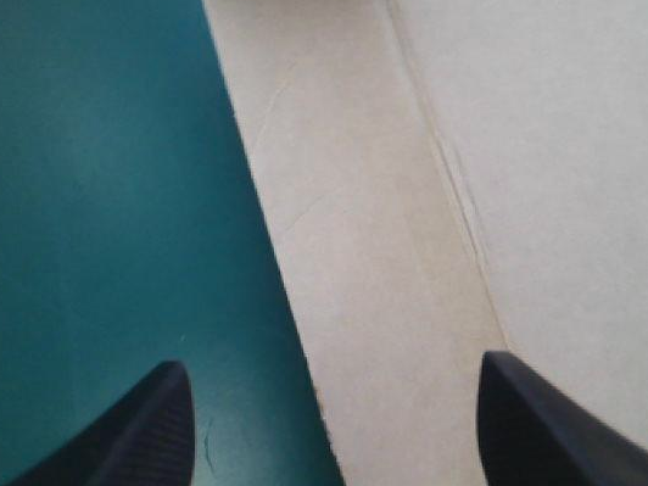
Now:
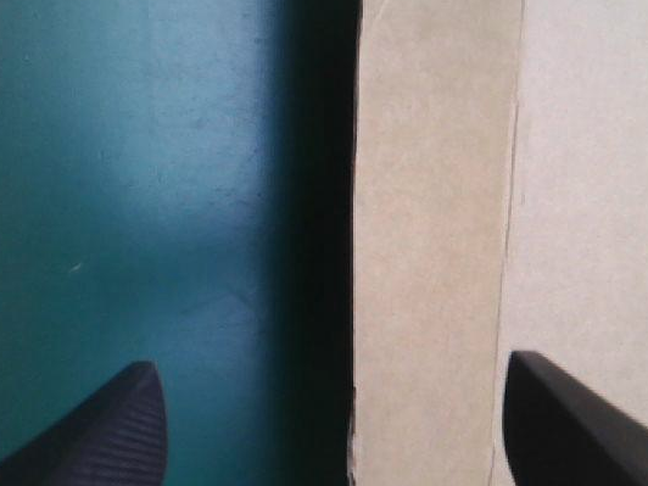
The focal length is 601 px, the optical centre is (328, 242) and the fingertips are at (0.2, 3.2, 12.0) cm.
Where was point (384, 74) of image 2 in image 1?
[274, 168]
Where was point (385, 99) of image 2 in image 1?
[280, 181]
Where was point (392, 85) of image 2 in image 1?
[285, 172]
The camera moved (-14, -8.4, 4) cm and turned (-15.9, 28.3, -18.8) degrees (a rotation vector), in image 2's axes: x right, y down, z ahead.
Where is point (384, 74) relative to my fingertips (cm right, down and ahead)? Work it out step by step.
Match in image 1: (274, 168)
Lens distortion: small
Without the rotation = (274, 168) rotated by (15.9, -28.3, 18.8) degrees = (-15, -121)
Disparity in x = -15 - 384 = -399 px
Pixels from centre = -15 - 328 = -343 px
Depth = (focal length · move right - pixels from centre · move ahead) / disparity = (601 · (-14) - (-343) · 4) / (-399) = (-8414 - (-1372)) / (-399) = -7042 / (-399) = 17.6 cm
Right of the camera = (x - centre x) · depth / focal length = (384 - 328) · 17.6 / 601 = 1.6 cm
Down from the camera = (y - centre y) · depth / focal length = (74 - 242) · 17.6 / 601 = -4.9 cm
From the fingertips = (right, down, depth) - fingertips = (1.6, -4.9, 17.6) - (0.2, 3.2, 12.0) = (1.4, -8.1, 5.6) cm
Would the fingertips close on that exact spot? no
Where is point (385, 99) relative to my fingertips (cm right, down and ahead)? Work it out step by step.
Match in image 1: (280, 181)
Lens distortion: small
Without the rotation = (280, 181) rotated by (15.9, -28.3, 18.8) degrees = (-11, -100)
Disparity in x = -11 - 385 = -396 px
Pixels from centre = -11 - 328 = -339 px
Depth = (focal length · move right - pixels from centre · move ahead) / disparity = (601 · (-14) - (-339) · 4) / (-396) = (-8414 - (-1356)) / (-396) = -7058 / (-396) = 17.8 cm
Right of the camera = (x - centre x) · depth / focal length = (385 - 328) · 17.8 / 601 = 1.7 cm
Down from the camera = (y - centre y) · depth / focal length = (99 - 242) · 17.8 / 601 = -4.2 cm
From the fingertips = (right, down, depth) - fingertips = (1.7, -4.2, 17.8) - (0.2, 3.2, 12.0) = (1.5, -7.4, 5.8) cm
Would the fingertips close on that exact spot? no
